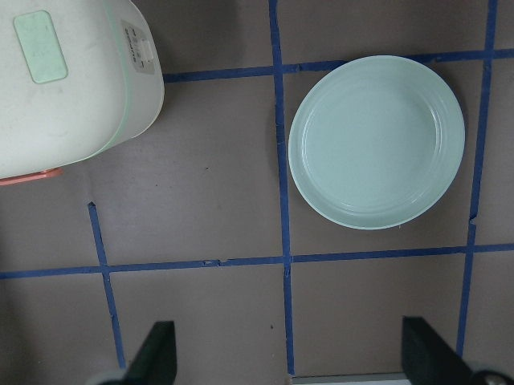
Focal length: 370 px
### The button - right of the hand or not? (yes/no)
no

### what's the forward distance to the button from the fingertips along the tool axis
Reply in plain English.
About 99 millimetres along the axis.

